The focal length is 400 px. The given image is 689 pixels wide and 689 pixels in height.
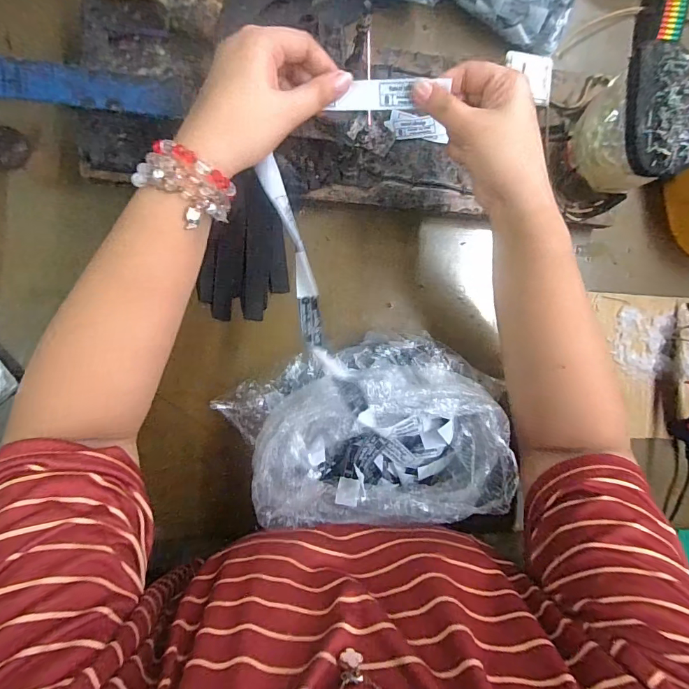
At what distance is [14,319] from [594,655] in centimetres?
49.5

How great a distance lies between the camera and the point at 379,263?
0.408 meters

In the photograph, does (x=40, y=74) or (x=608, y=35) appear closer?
(x=40, y=74)

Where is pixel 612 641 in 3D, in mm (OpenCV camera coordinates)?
(141, 156, 211)

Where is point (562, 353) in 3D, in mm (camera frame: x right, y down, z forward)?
(167, 7, 309)

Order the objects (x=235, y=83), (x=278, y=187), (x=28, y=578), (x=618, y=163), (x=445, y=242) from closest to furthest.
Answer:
(x=28, y=578) < (x=235, y=83) < (x=278, y=187) < (x=618, y=163) < (x=445, y=242)

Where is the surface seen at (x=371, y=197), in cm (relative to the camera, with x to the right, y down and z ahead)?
(2.5, -13.9, 37.9)

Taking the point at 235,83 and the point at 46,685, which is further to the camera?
the point at 235,83

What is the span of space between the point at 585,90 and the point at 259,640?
1.753 ft

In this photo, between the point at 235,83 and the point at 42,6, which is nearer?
the point at 235,83

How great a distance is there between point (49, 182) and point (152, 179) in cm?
19.7

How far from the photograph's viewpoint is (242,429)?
15.37 inches

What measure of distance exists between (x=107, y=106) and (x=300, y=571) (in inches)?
14.99

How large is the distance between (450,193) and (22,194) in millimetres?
395

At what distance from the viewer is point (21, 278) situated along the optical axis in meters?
0.367

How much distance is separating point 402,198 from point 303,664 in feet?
1.190

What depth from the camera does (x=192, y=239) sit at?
0.268 metres

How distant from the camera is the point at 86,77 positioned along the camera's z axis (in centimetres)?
31.3

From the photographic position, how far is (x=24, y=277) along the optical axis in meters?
0.367

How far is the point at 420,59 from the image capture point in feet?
1.253

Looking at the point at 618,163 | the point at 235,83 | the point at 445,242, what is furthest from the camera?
the point at 445,242

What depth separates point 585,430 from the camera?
12.48 inches

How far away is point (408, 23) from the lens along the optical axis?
412 millimetres
